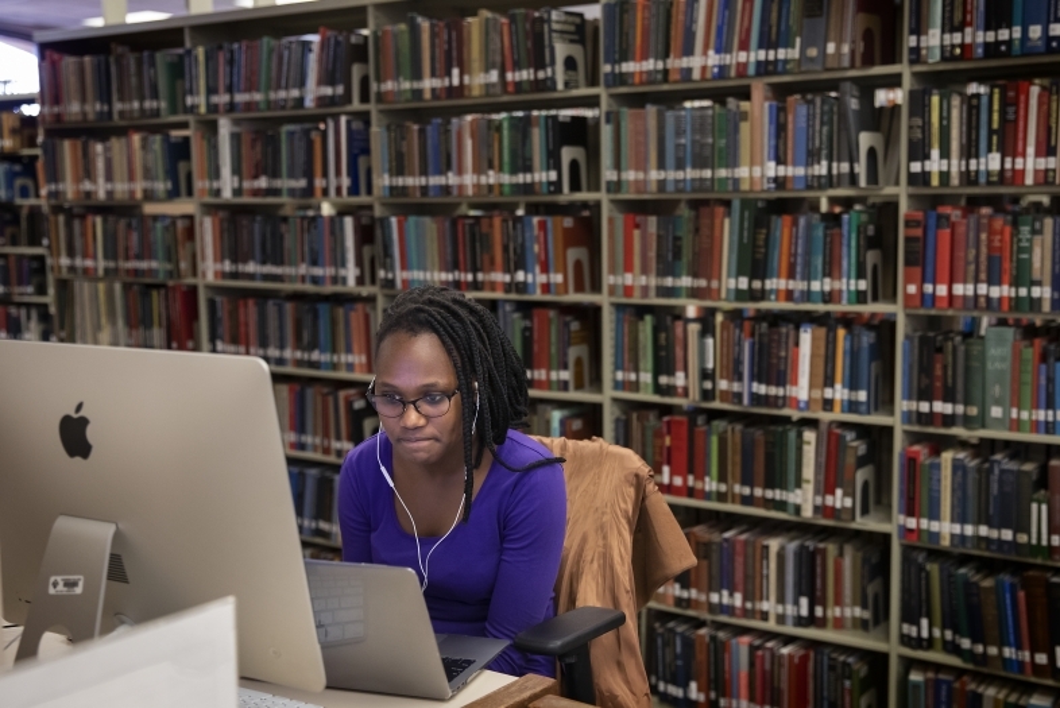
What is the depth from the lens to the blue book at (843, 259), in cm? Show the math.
Edge pixels: (841, 215), (840, 303)
Physical span parallel to the image plane ≈ 24.6 cm
Span in the image = √((841 - 840)² + (303 - 215)²) = 88 px
Focal length ≈ 1090 px
Depth = focal length · physical span / span in the image = 1090 · 24.6 / 88 = 304.7 cm
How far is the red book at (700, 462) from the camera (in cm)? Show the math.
Edge pixels: (700, 425), (698, 498)
Physical span parallel to the image plane ≈ 22.6 cm
Span in the image = √((700 - 698)² + (498 - 425)²) = 73 px
Depth = focal length · physical span / span in the image = 1090 · 22.6 / 73 = 337.5 cm
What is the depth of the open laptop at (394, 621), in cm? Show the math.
Edge pixels: (314, 622), (509, 644)
Physical span parallel to the image plane ≈ 24.4 cm
Span in the image = √((509 - 314)² + (644 - 622)²) = 196 px
Depth = focal length · physical span / span in the image = 1090 · 24.4 / 196 = 135.7 cm
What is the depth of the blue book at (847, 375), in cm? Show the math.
Edge pixels: (851, 327), (847, 412)
Physical span parallel to the image plane ≈ 23.9 cm
Span in the image = √((851 - 847)² + (412 - 327)²) = 85 px
Depth = focal length · physical span / span in the image = 1090 · 23.9 / 85 = 306.5 cm
